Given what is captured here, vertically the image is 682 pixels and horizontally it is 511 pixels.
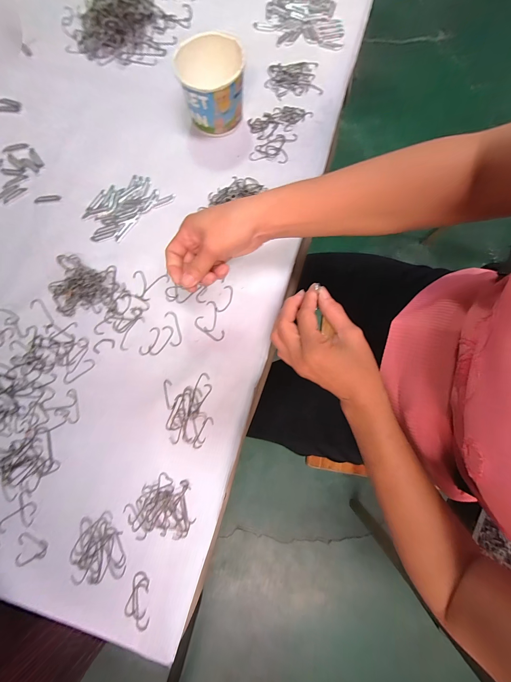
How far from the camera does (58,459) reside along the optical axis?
1.090 feet

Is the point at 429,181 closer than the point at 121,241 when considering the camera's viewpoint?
Yes

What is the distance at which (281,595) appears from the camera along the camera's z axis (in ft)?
3.133

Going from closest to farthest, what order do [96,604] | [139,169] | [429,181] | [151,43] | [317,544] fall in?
[429,181] → [96,604] → [139,169] → [151,43] → [317,544]

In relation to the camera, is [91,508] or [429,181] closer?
[429,181]

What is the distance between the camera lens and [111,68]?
1.431 feet

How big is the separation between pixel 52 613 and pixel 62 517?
0.097 meters

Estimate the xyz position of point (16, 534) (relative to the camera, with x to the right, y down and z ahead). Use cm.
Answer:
(-28.4, 23.0, 31.7)

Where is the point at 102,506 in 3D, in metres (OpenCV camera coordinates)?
(-0.186, 0.201, 0.324)

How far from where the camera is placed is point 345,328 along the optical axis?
0.255 m

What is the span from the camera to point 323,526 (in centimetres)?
99.4

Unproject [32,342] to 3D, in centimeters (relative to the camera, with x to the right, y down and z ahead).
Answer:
(-30.0, 0.2, 35.9)

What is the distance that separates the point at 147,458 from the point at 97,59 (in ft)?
2.081

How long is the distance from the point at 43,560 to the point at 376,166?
55.7 centimetres

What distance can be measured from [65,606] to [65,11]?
88.7 centimetres

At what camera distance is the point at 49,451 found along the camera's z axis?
0.334 metres

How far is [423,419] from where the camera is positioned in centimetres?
29.3

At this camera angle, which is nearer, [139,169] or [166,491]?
[166,491]

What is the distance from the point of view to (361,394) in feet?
0.820

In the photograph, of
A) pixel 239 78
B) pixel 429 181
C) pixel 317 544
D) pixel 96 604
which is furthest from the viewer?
pixel 317 544

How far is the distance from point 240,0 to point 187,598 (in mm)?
896

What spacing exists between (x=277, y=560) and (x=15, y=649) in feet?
2.734

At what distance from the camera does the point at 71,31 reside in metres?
0.452
